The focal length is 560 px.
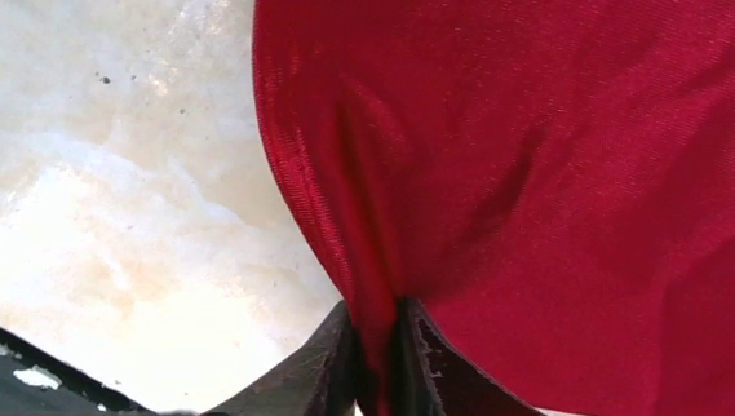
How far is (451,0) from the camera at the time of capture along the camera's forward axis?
4.28 inches

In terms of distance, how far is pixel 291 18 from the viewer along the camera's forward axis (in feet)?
0.360

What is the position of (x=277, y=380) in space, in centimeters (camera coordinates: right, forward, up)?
(-1.4, 8.8, -2.7)

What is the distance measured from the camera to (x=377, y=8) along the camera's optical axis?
0.109 m

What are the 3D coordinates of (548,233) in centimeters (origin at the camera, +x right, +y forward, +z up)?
(4.4, 13.4, -0.6)

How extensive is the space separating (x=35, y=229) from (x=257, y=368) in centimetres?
6.8

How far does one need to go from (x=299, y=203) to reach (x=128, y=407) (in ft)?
0.302

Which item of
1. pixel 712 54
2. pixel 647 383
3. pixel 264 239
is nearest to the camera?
pixel 712 54

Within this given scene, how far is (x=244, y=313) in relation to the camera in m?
0.150

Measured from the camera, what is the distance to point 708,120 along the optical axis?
0.120 metres

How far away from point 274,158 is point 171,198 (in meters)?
0.029

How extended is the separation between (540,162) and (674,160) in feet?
0.103

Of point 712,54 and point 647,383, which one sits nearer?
point 712,54

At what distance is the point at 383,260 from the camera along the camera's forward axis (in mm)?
134

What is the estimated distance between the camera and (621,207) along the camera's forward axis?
0.131m

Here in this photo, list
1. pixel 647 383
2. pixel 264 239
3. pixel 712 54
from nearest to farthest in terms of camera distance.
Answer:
pixel 712 54, pixel 264 239, pixel 647 383

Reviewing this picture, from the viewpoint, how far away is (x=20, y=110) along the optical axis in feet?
0.397

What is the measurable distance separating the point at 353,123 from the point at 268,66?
0.021 meters

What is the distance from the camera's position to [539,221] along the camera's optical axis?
132 mm

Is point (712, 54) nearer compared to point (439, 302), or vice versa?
point (712, 54)

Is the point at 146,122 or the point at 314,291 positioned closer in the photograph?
the point at 146,122

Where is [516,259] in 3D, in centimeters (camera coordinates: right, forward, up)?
(3.7, 13.7, -1.3)

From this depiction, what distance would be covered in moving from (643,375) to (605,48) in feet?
0.325
